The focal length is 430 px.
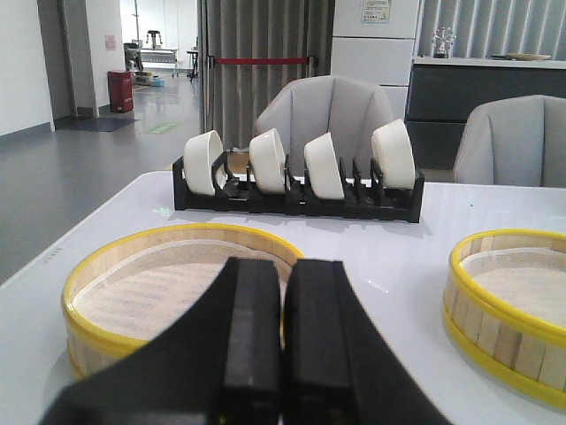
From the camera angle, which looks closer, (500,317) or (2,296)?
(500,317)

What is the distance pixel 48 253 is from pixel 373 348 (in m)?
0.59

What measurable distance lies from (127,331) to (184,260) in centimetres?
13.2

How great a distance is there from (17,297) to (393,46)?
3.01 meters

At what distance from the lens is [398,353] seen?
0.40 metres

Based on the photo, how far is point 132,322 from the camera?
1.280ft

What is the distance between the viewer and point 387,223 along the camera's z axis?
27.51 inches

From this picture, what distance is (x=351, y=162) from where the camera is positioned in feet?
4.91

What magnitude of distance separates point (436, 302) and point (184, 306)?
0.902 feet

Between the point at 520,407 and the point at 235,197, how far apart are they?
496mm

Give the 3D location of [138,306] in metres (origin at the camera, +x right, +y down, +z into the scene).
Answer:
(-0.138, 0.108, 0.415)

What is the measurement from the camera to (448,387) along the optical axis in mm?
365

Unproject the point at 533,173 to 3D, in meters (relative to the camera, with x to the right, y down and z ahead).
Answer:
(0.605, -0.046, 1.058)

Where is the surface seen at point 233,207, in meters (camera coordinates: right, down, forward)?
(-0.085, 0.025, 0.724)

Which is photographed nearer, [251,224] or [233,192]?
[251,224]

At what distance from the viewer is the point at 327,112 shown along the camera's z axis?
1.54 meters

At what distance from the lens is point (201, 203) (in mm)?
726

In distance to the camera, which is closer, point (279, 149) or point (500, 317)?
point (500, 317)

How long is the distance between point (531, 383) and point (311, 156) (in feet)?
1.44

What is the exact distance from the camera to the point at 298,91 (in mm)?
1531

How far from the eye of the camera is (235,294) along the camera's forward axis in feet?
0.30

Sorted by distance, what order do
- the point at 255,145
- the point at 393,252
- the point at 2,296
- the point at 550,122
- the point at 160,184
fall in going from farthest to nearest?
the point at 550,122 > the point at 160,184 > the point at 255,145 > the point at 393,252 > the point at 2,296

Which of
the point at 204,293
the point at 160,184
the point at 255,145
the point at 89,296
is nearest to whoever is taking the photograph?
the point at 204,293
